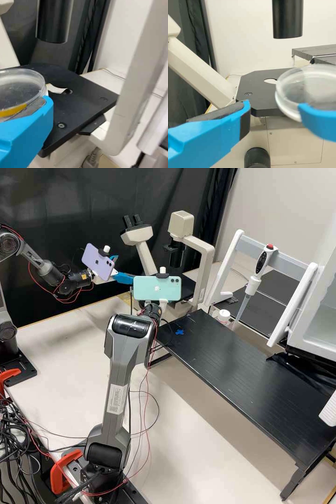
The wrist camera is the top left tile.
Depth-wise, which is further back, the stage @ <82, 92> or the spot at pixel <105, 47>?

spot at pixel <105, 47>

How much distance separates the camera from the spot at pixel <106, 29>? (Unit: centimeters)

92.1

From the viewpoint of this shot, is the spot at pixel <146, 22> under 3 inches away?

no

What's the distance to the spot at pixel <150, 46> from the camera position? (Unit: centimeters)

14.1

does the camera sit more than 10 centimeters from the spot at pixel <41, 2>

yes

